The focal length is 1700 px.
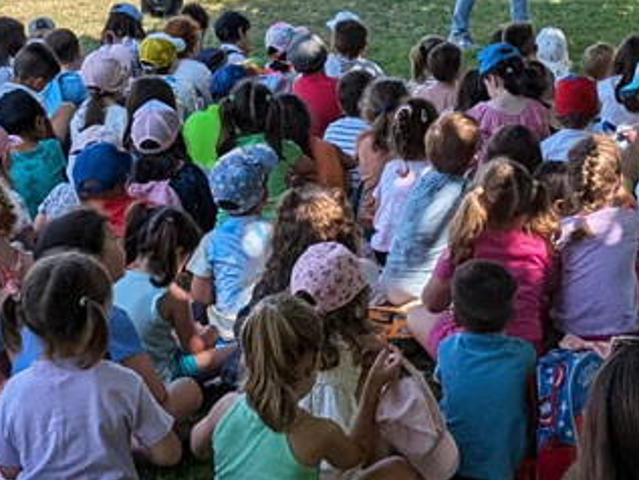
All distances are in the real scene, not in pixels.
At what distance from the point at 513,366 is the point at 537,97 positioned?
3.66 metres

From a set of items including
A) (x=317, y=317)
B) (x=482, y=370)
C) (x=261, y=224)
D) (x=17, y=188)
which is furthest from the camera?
(x=17, y=188)

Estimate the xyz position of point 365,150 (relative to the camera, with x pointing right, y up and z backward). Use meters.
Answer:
(0.22, 0.42, -7.90)

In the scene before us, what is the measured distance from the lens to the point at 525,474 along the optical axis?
525 cm

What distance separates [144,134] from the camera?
6.86 m

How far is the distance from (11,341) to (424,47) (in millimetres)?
4273

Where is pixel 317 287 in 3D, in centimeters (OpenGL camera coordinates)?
(-1, -13, -461)

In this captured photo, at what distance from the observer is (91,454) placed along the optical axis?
4400 mm

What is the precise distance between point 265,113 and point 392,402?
315 centimetres

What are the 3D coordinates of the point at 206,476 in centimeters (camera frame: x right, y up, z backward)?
(-36, -77, -546)

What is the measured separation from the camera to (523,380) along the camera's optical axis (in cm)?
517

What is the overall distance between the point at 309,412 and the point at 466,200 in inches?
60.2

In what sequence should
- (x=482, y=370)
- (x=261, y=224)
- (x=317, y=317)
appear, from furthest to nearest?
(x=261, y=224), (x=482, y=370), (x=317, y=317)

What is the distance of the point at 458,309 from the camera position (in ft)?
17.0

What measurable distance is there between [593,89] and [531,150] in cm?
103

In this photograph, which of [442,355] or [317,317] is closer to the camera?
[317,317]

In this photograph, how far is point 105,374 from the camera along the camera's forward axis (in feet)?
14.7

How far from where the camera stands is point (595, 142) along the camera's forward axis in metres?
6.16

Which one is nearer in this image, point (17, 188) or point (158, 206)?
point (158, 206)

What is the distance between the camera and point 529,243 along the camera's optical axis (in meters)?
5.84

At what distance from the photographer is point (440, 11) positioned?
16.7 m

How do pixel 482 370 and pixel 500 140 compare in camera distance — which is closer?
pixel 482 370

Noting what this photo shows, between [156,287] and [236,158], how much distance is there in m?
0.79
